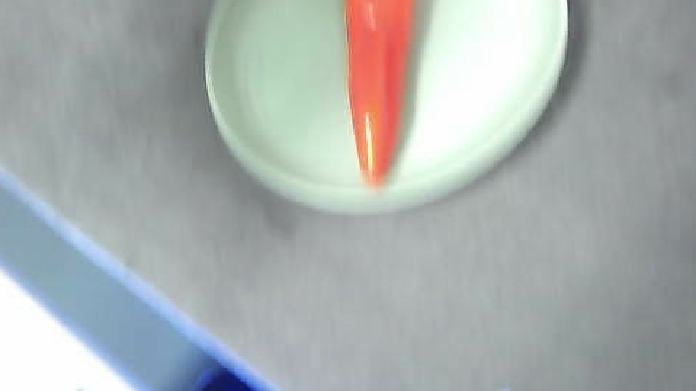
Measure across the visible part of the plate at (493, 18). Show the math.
Physical size ≈ 20.0 cm
Edges: (207, 75), (558, 75)
Apparent size = 558 − 207 = 351 px
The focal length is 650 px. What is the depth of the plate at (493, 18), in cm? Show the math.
Distance = focal length × physical size ÷ apparent size = 650 × 20.0 ÷ 351 = 37.0 cm
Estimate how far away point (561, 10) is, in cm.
33.3
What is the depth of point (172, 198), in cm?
40.0
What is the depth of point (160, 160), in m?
0.408
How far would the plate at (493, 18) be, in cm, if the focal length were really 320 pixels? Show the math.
Distance = focal length × physical size ÷ apparent size = 320 × 20.0 ÷ 351 = 18.2 cm
